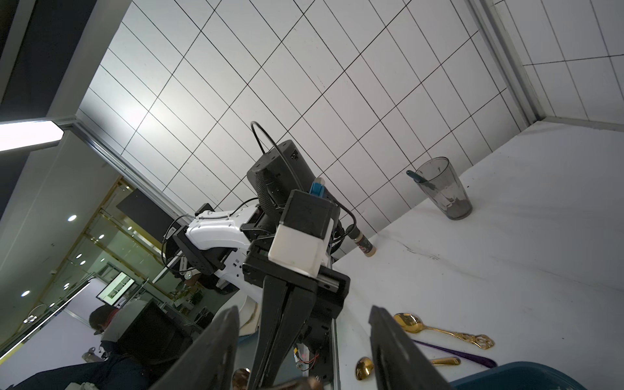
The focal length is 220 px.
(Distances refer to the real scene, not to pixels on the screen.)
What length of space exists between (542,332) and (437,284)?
16.8 centimetres

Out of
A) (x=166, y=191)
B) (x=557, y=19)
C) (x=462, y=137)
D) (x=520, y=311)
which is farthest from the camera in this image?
(x=166, y=191)

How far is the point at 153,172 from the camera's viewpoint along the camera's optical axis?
0.759 metres

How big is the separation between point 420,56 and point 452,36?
82 mm

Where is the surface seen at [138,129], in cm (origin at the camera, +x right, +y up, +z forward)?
(-53.0, 19.9, 70.4)

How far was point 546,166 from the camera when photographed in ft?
1.552

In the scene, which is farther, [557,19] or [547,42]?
[547,42]

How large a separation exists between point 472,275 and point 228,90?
73.6cm

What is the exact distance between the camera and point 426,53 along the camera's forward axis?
57.9 cm

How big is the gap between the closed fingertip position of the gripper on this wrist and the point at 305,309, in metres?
0.090

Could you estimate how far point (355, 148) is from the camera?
2.243 feet

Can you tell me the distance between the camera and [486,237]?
1.515ft

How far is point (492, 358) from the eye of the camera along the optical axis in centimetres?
33.0

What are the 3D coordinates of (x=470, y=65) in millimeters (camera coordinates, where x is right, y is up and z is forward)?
(449, 323, 582)

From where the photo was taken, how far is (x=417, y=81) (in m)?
0.605

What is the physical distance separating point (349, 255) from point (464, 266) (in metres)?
0.361

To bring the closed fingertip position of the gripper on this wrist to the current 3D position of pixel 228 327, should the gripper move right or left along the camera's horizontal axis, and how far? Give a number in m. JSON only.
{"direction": "left", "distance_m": 0.029}

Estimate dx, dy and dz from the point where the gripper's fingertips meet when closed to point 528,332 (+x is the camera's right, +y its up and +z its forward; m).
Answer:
(0.333, -0.138, 0.226)

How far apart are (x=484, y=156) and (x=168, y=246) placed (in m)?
0.937

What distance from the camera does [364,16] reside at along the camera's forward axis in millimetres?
558

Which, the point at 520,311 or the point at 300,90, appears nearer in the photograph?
the point at 520,311

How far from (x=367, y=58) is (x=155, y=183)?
2.580ft

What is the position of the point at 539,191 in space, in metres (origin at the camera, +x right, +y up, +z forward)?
(0.486, 0.007, 0.448)

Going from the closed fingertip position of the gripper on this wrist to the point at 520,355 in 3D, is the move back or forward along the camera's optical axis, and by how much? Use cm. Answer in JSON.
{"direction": "forward", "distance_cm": 21.7}

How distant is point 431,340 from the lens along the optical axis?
0.405 m

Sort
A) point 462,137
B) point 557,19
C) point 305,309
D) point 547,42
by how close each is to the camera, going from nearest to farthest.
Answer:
point 305,309
point 557,19
point 547,42
point 462,137

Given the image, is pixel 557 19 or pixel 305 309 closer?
pixel 305 309
